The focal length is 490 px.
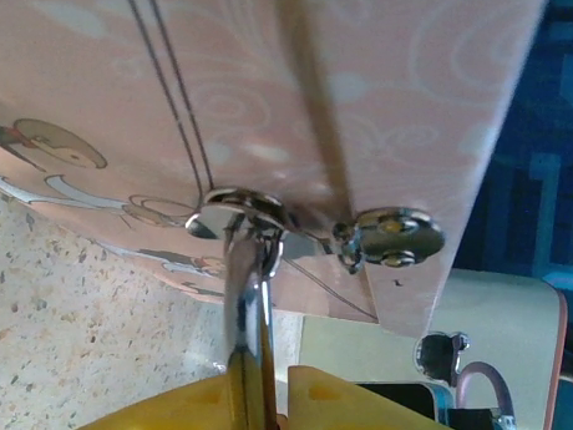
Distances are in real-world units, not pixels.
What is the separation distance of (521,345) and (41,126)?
405 mm

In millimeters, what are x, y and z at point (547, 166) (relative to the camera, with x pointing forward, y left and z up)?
(618, -322, 60)

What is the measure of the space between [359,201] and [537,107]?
657mm

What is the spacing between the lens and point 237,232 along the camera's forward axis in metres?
0.071

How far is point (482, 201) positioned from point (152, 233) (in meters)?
0.605

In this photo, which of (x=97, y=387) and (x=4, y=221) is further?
(x=97, y=387)

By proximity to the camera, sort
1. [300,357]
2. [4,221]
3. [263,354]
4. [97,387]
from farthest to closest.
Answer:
[300,357] > [97,387] > [4,221] > [263,354]

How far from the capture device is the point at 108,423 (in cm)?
6.7

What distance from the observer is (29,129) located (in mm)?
60

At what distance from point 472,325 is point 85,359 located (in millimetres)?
332

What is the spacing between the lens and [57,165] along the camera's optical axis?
0.069 meters

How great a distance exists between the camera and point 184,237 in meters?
0.092

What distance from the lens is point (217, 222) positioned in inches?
2.98

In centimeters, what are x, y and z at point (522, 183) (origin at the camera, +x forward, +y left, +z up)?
(62.3, -29.4, 3.9)

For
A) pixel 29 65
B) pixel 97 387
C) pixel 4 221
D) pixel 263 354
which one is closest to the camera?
pixel 29 65

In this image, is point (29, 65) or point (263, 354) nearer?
point (29, 65)

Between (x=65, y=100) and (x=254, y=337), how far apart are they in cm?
3.9

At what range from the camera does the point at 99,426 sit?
66 millimetres

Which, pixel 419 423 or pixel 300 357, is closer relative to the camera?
pixel 419 423

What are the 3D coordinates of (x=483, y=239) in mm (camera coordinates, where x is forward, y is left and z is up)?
(626, -248, -31)

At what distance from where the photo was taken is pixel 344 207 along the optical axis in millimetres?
66

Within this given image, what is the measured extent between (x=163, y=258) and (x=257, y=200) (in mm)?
52

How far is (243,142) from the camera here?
0.180 ft
